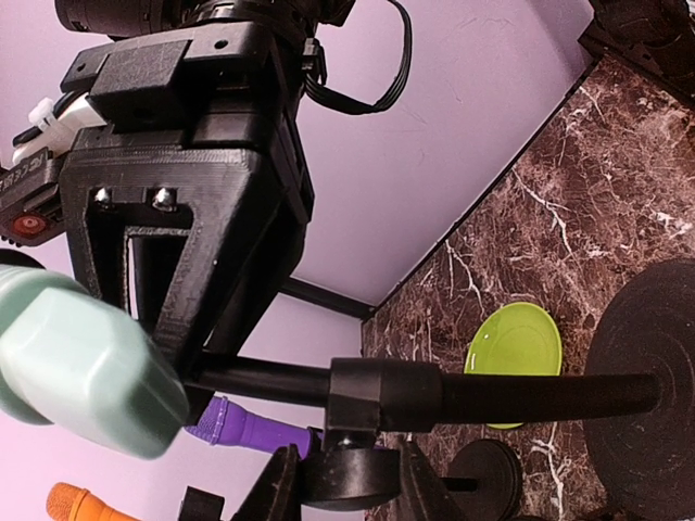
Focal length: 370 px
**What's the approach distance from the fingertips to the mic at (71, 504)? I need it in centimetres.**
5.0

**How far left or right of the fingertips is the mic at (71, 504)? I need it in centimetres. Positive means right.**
-23.7

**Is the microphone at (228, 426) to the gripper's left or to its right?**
left

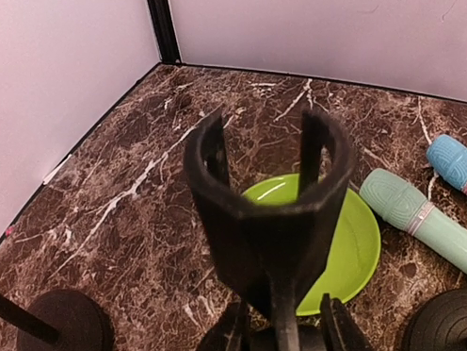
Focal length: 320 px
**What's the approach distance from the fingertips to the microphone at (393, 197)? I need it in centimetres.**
17.8

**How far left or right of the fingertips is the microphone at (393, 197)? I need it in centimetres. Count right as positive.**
10.4

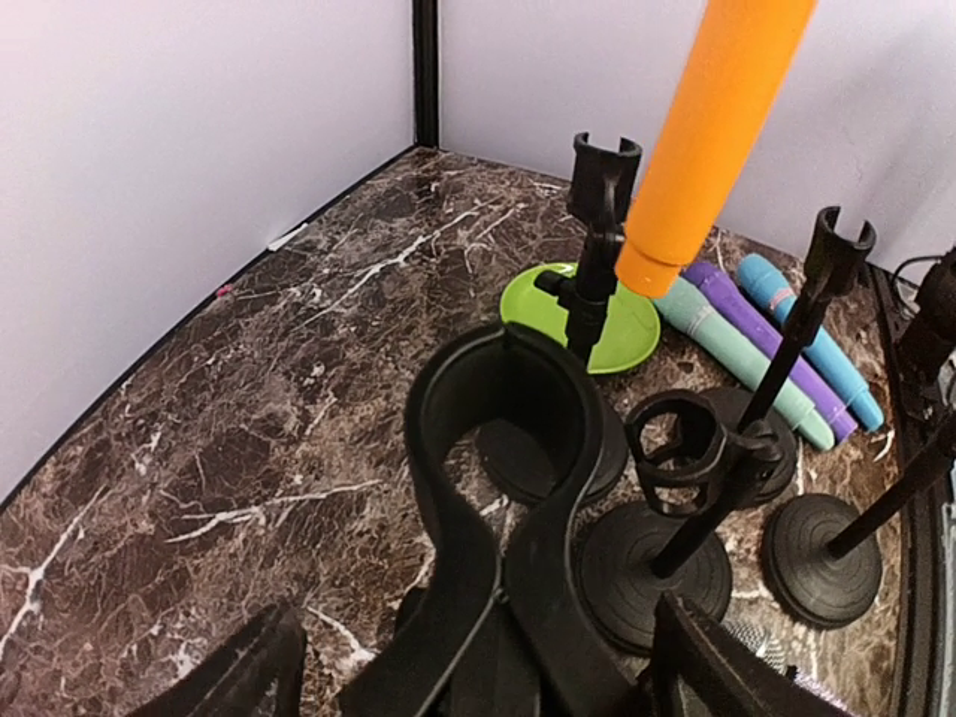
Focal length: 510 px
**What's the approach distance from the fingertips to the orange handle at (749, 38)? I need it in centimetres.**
8.1

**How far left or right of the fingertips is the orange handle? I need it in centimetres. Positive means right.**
8.1

